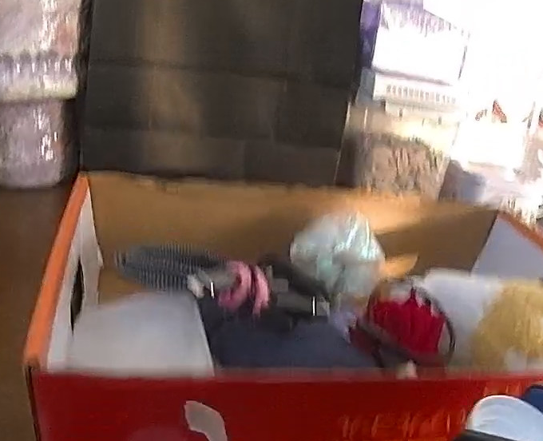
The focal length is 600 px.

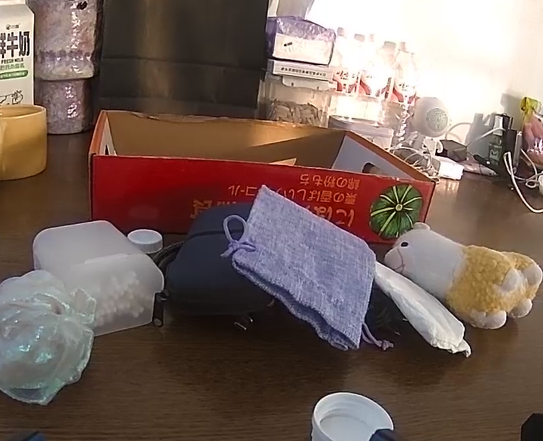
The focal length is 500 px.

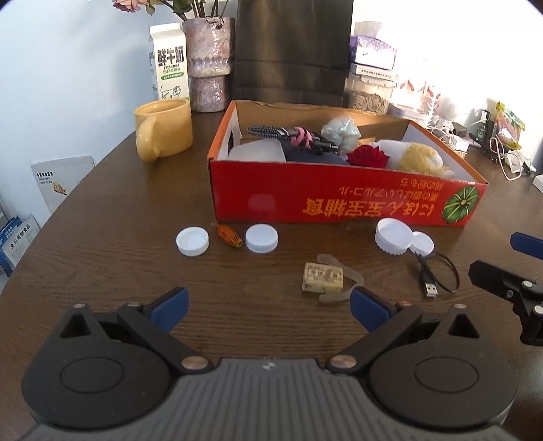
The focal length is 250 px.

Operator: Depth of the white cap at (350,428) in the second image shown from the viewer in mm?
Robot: Roughly 235 mm.
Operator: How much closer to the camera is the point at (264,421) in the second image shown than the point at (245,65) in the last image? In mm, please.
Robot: 245 mm.
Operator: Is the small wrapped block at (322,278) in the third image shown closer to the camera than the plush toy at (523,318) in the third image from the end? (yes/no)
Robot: Yes.
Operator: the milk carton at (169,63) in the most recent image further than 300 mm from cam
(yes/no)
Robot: Yes.
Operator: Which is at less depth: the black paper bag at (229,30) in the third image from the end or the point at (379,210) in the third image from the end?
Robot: The point at (379,210) in the third image from the end.
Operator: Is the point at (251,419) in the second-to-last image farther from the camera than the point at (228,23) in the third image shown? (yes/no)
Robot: No.
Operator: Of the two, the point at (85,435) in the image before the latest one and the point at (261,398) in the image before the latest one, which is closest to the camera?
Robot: The point at (85,435) in the image before the latest one.
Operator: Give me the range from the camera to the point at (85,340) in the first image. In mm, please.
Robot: Roughly 256 mm.
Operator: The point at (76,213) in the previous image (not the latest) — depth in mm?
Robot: Roughly 457 mm.
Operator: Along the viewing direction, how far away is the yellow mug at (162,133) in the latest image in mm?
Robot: Roughly 340 mm.
